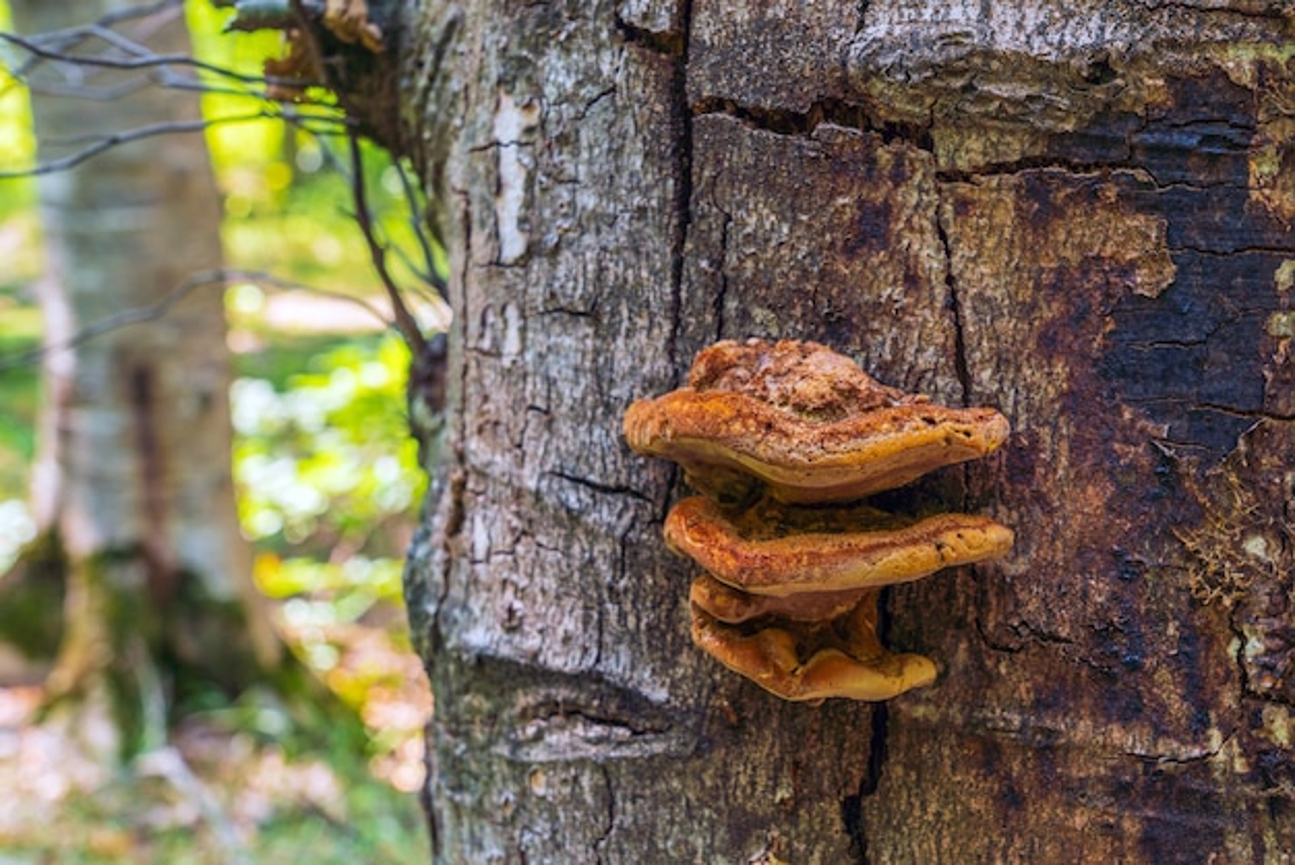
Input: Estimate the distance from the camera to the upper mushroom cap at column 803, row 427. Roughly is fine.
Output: 22 in
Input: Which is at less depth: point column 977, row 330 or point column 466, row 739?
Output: point column 977, row 330
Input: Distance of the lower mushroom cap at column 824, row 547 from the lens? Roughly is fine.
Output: 22 in
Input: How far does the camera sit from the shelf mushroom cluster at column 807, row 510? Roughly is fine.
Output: 24 in
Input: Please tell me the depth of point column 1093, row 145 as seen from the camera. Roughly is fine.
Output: 24 in
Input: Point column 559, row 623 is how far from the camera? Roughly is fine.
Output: 27 in
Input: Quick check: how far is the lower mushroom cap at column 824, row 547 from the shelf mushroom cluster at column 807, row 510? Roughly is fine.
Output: 2 in
